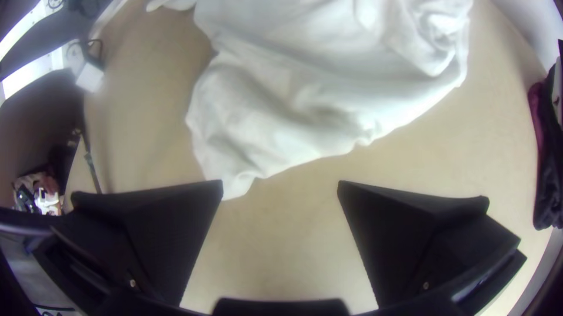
**Estimate the distance that separates the spot at pixel column 240, row 137 and the spot at pixel column 358, row 31.
A: 0.887m
B: 0.285m
C: 0.503m
D: 0.161m**
D

**What's the distance to the spot at pixel column 402, row 78 from the camera position?
A: 0.160m
B: 0.101m**
A

**Please tell me the depth of the spot at pixel column 170, row 129 as seen from the camera.
A: 0.212m
B: 0.372m**
A

**Tell me if the spot at pixel column 240, row 137 is nearer to the camera than 0.07m.
A: No
B: Yes**
A

**Work out how far the spot at pixel column 189, row 120 is from the spot at pixel column 372, row 210.
A: 0.193m
B: 0.315m**
A

**Which of these is closer to the viewer: the spot at pixel column 189, row 120 or the spot at pixel column 372, row 210?
A: the spot at pixel column 372, row 210
B: the spot at pixel column 189, row 120**
A

